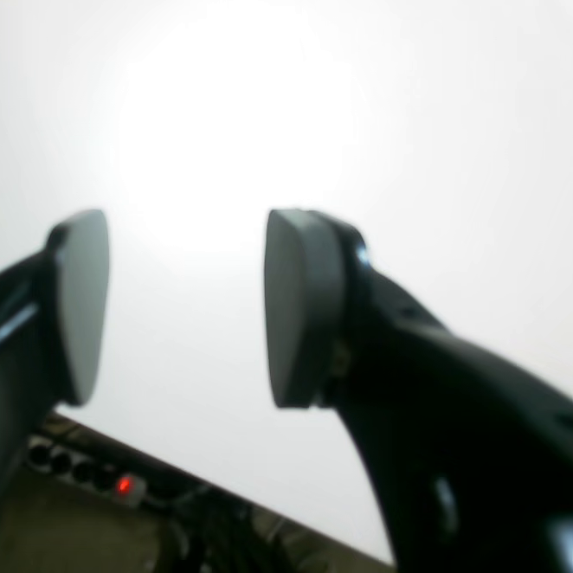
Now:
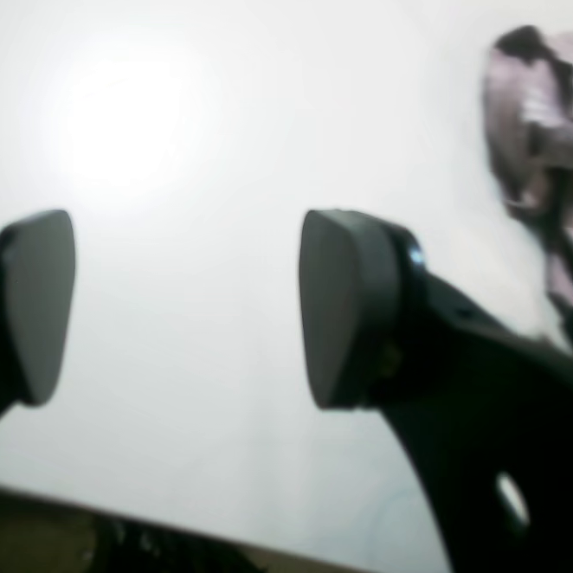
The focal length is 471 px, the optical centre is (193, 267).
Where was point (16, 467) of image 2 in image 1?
[147, 430]
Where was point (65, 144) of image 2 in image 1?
[213, 138]
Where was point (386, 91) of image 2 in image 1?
[527, 107]
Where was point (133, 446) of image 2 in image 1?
[254, 428]
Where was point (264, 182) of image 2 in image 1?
[397, 187]
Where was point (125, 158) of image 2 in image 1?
[265, 155]
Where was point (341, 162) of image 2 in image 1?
[477, 174]
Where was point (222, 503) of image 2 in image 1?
[335, 500]
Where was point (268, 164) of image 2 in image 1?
[402, 171]
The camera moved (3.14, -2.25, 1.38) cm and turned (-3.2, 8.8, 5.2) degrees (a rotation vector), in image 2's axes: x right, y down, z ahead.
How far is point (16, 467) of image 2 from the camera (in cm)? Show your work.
Match in image 1: (147, 430)
Lens distortion: small
With the camera's turn undone = (147, 430) rotated by (3.2, -8.8, -5.2) degrees = (88, 411)
Shift in x = 88 - 16 = 72 px
Pixels from centre = 88 - 193 = -105 px
Depth = (focal length * move right - pixels from centre * move ahead) / shift = (471 * 3.14 - (-105) * 1.38) / 72 = (1478.94 - (-144.9)) / 72 = 1623.84 / 72 = 22.6 cm
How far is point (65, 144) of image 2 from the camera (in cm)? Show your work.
Match in image 1: (213, 138)
Lens distortion: small
With the camera's turn undone = (213, 138) rotated by (3.2, -8.8, -5.2) degrees = (127, 110)
Shift in x = 127 - 65 = 62 px
Pixels from centre = 127 - 193 = -66 px
Depth = (focal length * move right - pixels from centre * move ahead) / shift = (471 * 3.14 - (-66) * 1.38) / 62 = (1478.94 - (-91.08)) / 62 = 1570.02 / 62 = 25.3 cm
